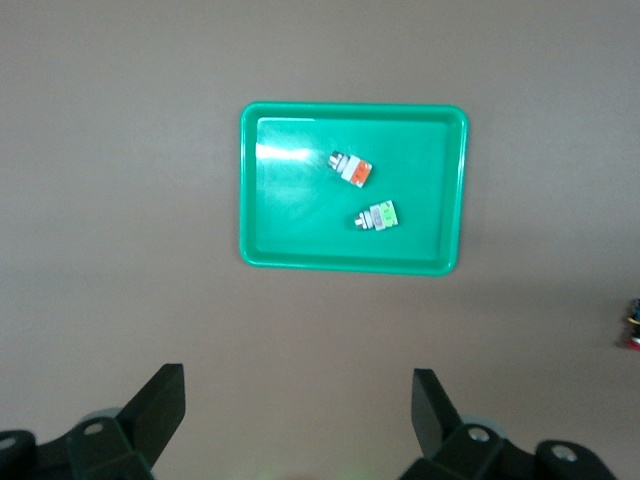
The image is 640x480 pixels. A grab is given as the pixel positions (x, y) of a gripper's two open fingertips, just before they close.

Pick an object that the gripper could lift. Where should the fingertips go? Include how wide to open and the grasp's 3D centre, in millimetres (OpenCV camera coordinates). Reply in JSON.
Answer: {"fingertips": [[368, 199], [379, 234]], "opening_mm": 57, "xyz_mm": [80, -42, 609]}

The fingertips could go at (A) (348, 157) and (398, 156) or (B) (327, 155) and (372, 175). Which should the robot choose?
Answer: B

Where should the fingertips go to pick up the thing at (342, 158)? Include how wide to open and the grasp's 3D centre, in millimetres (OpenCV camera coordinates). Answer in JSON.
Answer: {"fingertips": [[340, 184], [356, 151]], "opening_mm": 57, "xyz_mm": [39, -118, 599]}

